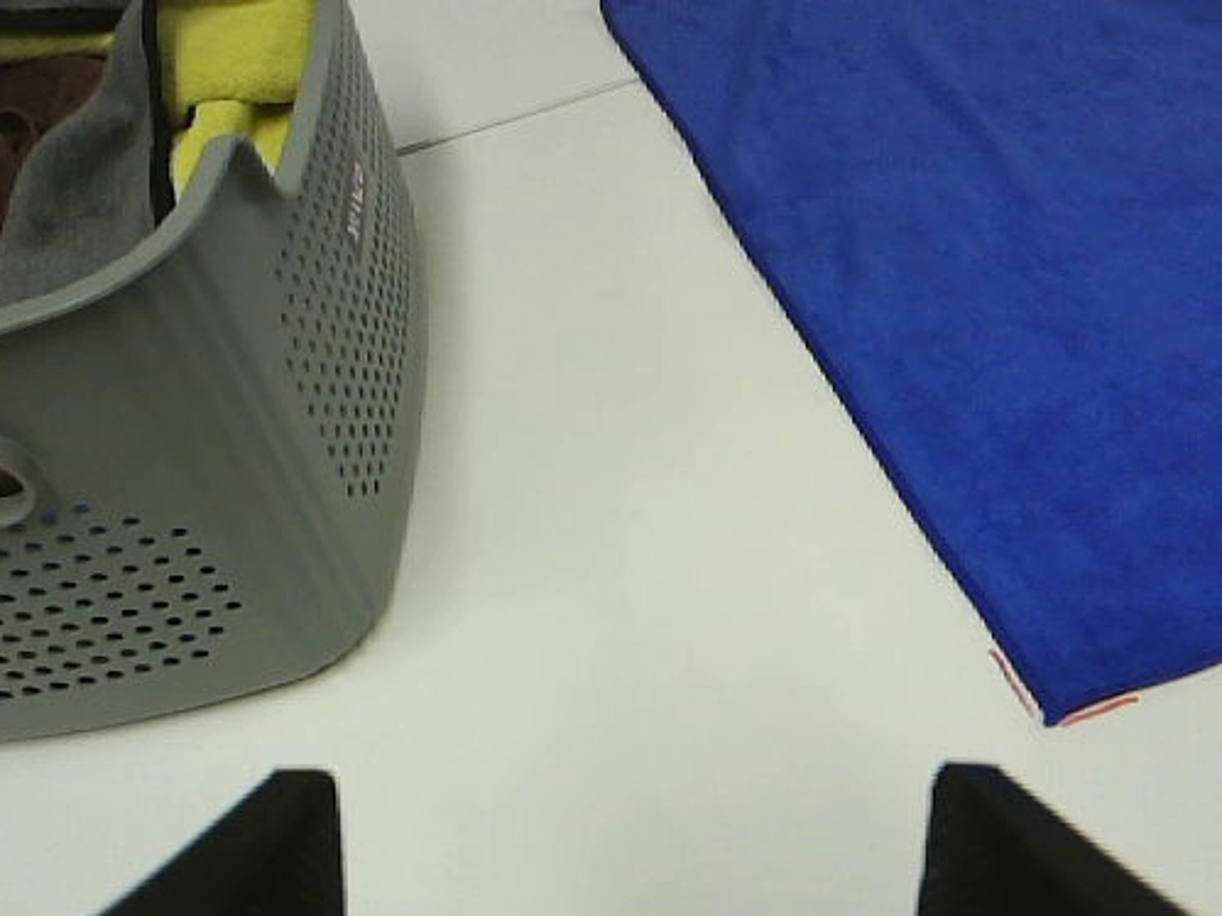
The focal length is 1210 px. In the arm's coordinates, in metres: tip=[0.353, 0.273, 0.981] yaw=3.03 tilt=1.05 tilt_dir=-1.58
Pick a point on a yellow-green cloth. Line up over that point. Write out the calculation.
Yellow-green cloth: pixel (253, 62)
Going straight down, the gripper lands: below the image
Gap right in the image ≈ -0.168 m
Gap up in the image ≈ 0.391 m
Image right, in the arm's axes = (cos(yaw), sin(yaw)) = (cos(3.03), sin(3.03)) = (-0.994, 0.111)
Image up, in the arm's axes = (-sin(yaw), cos(yaw)) = (-0.111, -0.994)
Move = gap right · image right + gap up · image up = -0.168 · (-0.994, 0.111) + 0.391 · (-0.111, -0.994) = (0.124, -0.407) m
New position = tip + move = (0.353, 0.273) + (0.124, -0.407) = (0.477, -0.134) m
Distance to move = √(0.124² + (-0.407)²) = 0.425 m
Lined up to begin with (within 0.02 m)? 0.425 ≥ 0.02, so no
